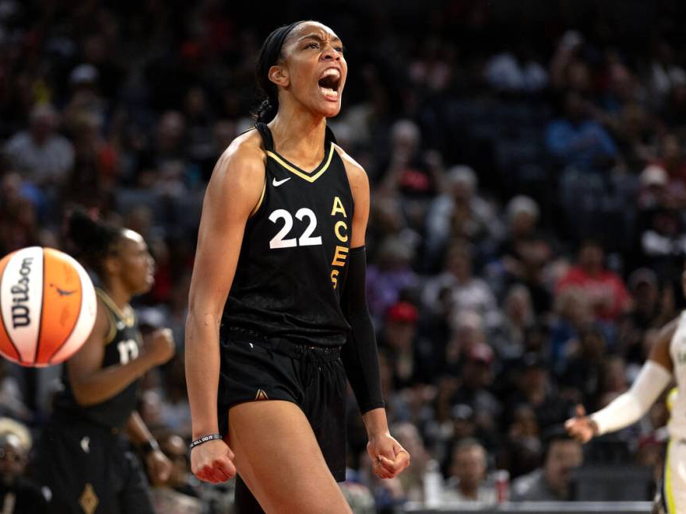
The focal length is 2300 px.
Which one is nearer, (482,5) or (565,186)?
(565,186)

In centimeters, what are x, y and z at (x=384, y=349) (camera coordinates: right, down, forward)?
(36, 80, 1992)

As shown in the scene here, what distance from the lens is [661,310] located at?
20.8 m

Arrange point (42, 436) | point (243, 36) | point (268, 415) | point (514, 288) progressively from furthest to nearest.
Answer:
point (243, 36) → point (514, 288) → point (42, 436) → point (268, 415)

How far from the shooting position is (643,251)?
23.0 m

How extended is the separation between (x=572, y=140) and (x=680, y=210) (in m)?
3.21

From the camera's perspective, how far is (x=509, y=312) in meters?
21.4

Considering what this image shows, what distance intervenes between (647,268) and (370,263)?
297cm

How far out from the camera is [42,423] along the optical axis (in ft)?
55.6

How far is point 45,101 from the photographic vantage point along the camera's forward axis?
2338 centimetres

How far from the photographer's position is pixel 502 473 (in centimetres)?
1649

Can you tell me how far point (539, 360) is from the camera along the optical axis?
19.7 m

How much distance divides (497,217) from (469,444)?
26.4ft

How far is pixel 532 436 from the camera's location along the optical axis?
18.4 meters

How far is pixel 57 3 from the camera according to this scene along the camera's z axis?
83.1ft

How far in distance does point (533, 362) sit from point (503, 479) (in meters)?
3.85

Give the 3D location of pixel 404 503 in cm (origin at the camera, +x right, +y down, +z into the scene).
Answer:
(42, 167, 1559)

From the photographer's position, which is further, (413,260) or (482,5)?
(482,5)

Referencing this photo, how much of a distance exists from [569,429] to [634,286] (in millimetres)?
10980

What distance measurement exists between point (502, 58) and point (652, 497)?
528 inches

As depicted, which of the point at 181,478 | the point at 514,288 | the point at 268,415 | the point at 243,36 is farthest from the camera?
the point at 243,36

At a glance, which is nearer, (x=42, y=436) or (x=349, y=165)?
(x=349, y=165)

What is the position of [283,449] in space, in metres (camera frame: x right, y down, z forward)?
(-0.18, 0.57, 6.83)
